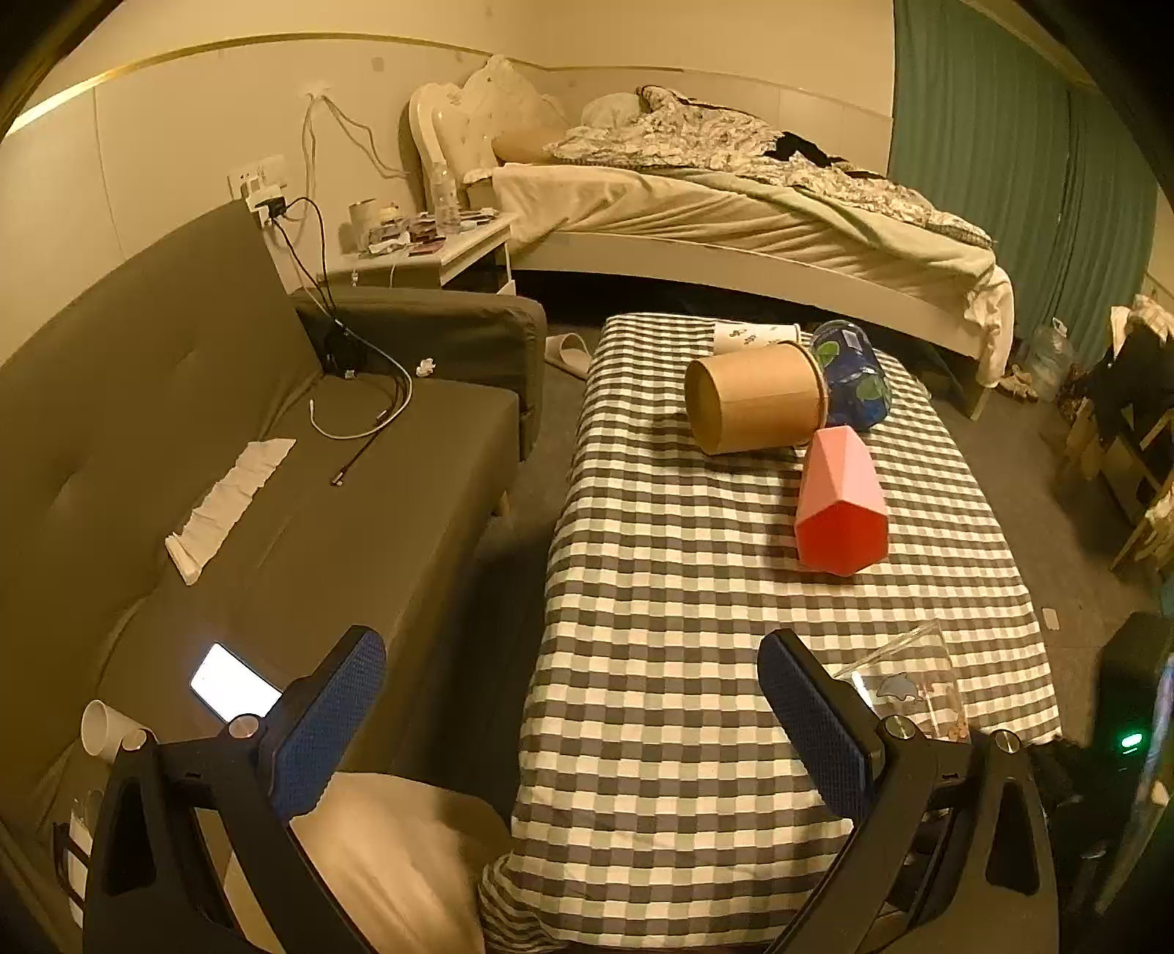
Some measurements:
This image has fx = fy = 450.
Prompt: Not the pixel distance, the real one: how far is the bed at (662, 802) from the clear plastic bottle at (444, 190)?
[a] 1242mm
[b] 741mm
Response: [a] 1242mm

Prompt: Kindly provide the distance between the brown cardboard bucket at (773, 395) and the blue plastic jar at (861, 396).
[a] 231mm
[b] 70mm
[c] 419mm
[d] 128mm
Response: [d] 128mm

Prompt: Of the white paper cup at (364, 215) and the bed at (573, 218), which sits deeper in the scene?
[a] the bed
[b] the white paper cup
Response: [a] the bed

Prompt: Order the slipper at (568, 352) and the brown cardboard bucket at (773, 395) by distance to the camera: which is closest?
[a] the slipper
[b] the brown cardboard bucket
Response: [b] the brown cardboard bucket

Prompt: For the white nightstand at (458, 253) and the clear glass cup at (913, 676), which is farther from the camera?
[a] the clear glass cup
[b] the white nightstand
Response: [b] the white nightstand

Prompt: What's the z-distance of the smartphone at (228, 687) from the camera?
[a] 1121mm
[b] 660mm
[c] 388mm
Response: [c] 388mm

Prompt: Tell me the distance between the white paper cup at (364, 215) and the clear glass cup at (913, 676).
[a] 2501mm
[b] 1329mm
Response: [b] 1329mm

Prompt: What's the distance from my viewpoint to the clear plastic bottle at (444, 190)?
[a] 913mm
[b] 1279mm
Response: [a] 913mm

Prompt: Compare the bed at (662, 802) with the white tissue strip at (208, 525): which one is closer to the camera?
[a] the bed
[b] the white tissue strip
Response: [a] the bed

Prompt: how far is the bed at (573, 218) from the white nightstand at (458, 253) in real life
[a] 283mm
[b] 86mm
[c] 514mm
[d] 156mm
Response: [c] 514mm

